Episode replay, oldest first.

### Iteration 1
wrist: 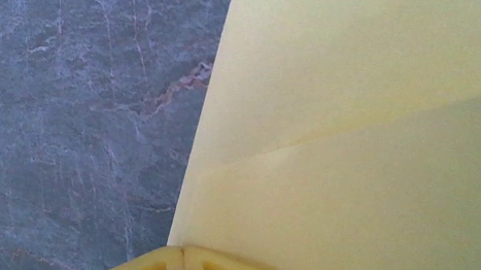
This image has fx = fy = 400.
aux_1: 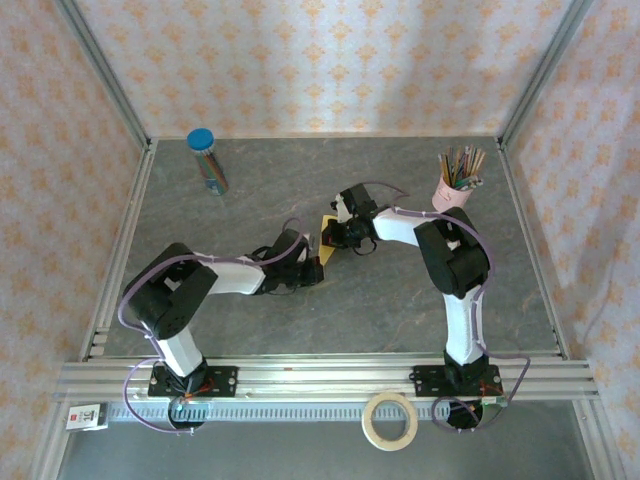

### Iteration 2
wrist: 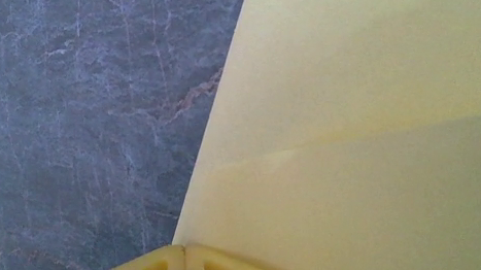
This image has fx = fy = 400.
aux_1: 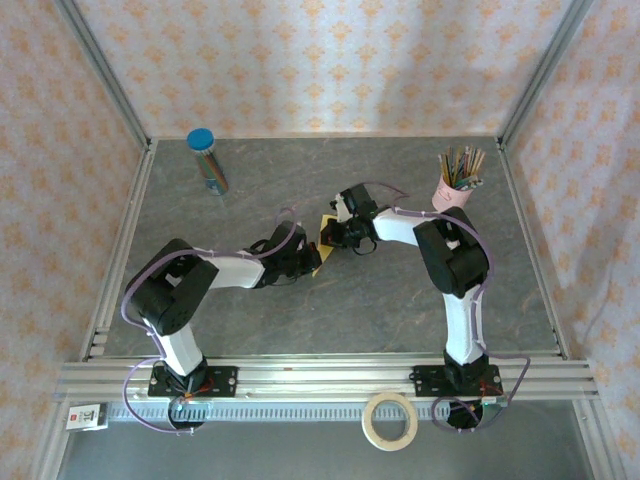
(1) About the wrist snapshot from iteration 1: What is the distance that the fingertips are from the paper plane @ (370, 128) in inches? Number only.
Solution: 2.1
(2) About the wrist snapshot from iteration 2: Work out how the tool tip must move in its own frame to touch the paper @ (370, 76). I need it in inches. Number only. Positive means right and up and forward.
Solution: 1.1, 2.0, -0.3
